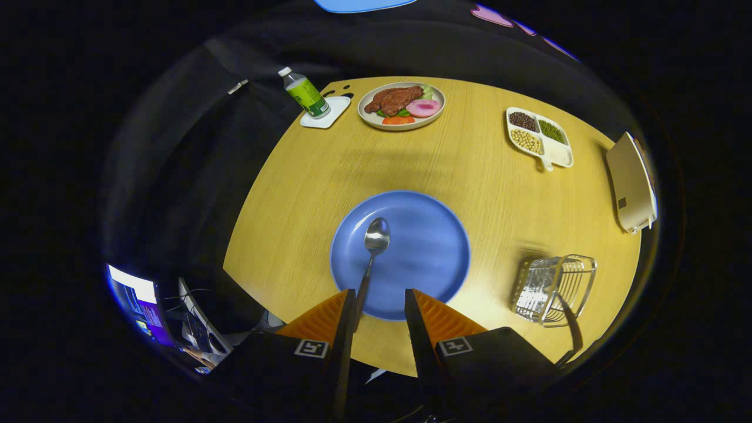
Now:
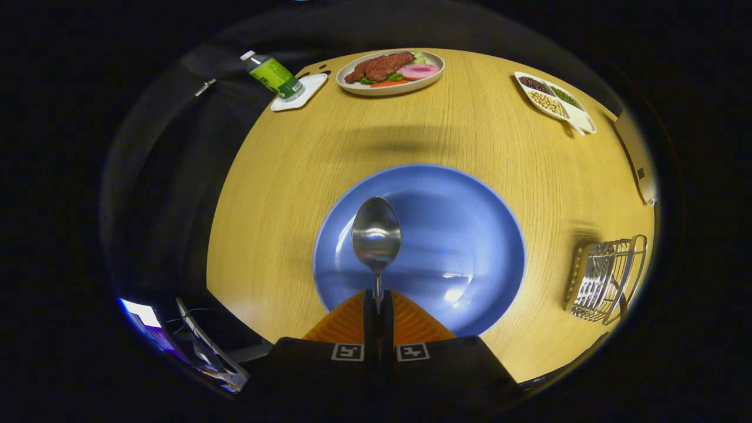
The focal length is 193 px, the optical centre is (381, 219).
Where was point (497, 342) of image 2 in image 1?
hidden
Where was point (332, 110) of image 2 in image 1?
[352, 136]
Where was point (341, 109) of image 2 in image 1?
[359, 136]
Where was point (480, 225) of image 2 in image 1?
[445, 238]
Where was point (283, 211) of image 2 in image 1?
[307, 212]
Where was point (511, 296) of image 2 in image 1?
[457, 286]
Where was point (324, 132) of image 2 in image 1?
[344, 155]
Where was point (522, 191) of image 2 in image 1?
[480, 214]
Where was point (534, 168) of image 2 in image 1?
[495, 198]
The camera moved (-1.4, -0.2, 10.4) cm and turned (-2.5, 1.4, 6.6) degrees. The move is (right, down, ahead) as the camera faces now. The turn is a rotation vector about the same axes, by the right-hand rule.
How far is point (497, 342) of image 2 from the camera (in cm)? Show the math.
Same point in image 1: hidden, so can't triangulate
Depth by eye ~ 14.0 cm
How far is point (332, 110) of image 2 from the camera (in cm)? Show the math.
Same point in image 1: (352, 136)
Lens distortion: too large to triangulate
Depth by eye ~ 28.3 cm
